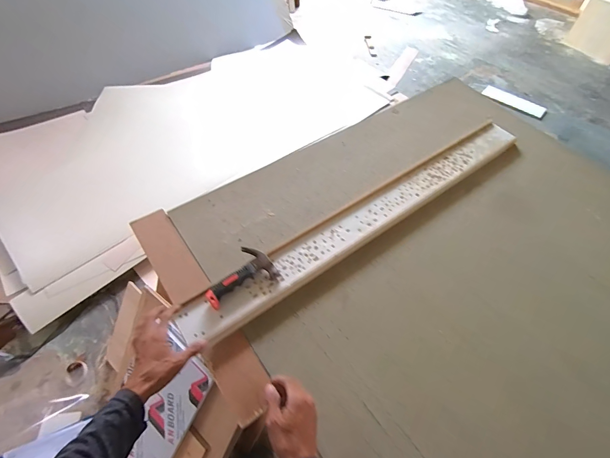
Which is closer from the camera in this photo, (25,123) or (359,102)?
(25,123)

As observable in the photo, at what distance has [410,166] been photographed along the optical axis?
3.161ft

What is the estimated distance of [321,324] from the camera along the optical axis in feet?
2.319

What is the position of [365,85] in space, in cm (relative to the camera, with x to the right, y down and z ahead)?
(49.8, -116.3, 262.0)

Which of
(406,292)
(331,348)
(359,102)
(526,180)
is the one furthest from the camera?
(359,102)

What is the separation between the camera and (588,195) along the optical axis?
0.934 metres

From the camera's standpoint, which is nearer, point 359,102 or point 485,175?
point 485,175

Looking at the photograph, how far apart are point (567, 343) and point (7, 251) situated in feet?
7.105

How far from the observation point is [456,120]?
1103mm

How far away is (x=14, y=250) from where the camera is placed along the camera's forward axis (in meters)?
1.577

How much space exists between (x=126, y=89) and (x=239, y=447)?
88.21 inches

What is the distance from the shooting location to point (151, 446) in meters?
1.162

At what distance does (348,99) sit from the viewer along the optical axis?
102.29 inches

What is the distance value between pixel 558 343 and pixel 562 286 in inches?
5.53

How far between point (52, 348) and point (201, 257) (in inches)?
44.59

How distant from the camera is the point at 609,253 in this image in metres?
0.833

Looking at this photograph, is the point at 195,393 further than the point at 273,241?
Yes

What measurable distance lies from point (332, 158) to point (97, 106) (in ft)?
6.476

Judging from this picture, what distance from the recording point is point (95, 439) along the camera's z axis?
1.441ft

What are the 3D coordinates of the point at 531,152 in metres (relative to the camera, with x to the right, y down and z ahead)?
(0.747, -0.251, 1.043)

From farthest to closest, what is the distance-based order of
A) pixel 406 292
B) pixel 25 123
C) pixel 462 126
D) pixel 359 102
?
pixel 359 102, pixel 25 123, pixel 462 126, pixel 406 292

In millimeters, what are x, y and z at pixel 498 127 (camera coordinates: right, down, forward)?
(654, -343, 1074)

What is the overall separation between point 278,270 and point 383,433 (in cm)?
37.9
